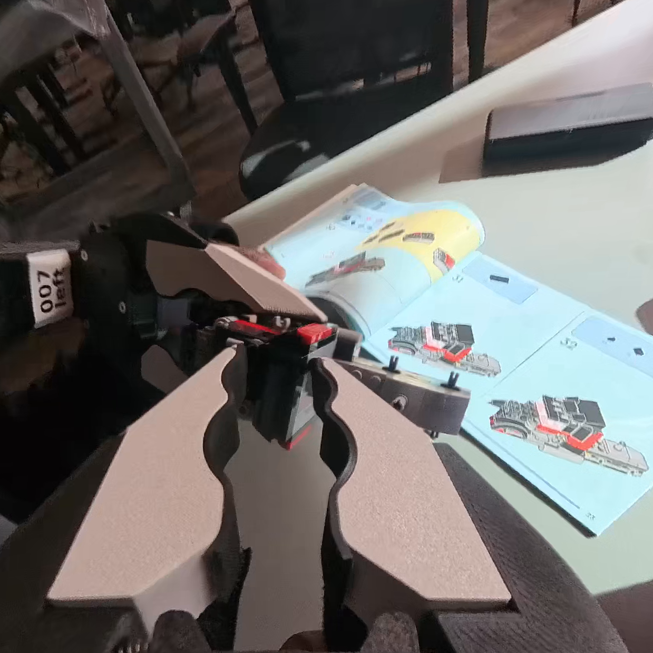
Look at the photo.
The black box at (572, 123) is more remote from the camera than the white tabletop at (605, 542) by 20.2 centimeters.
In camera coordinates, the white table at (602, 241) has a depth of 35.4 centimeters.
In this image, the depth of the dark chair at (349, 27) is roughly 125.1 centimeters.
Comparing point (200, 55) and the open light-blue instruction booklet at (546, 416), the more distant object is point (200, 55).
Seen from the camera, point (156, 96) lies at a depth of 342.4 centimeters.
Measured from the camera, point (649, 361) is 28.1 centimeters away.
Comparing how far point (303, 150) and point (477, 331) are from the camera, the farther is point (303, 150).
